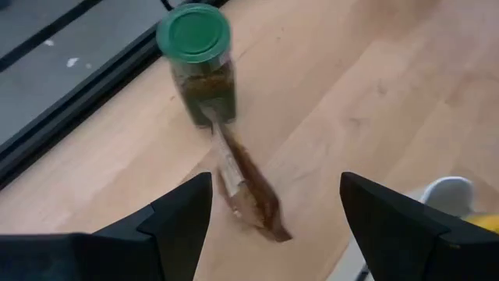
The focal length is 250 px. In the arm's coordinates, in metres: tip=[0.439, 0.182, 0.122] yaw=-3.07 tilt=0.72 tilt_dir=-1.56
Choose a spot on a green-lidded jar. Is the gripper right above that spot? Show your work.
Green-lidded jar: pixel (199, 62)
Spot straight below the gripper: (255, 214)
Offset right in the image: about -0.041 m
Offset up in the image: about 0.074 m
Image right, in the arm's axes = (cos(yaw), sin(yaw)) = (cos(-3.07), sin(-3.07)) = (-0.997, -0.072)
Image up, in the arm's axes = (-sin(yaw), cos(yaw)) = (0.072, -0.997)
Move = offset right * image right + offset up * image up = -0.041 * (-0.997, -0.072) + 0.074 * (0.072, -0.997) = (0.046, -0.071) m
Goal = tip + move = (0.439, 0.182) + (0.046, -0.071) = (0.485, 0.111) m
Length of the move = sqrt(0.046^2 + (-0.071)^2) = 0.085 m
Lined up (within 0.02 m)? 0.085 >= 0.02, so no
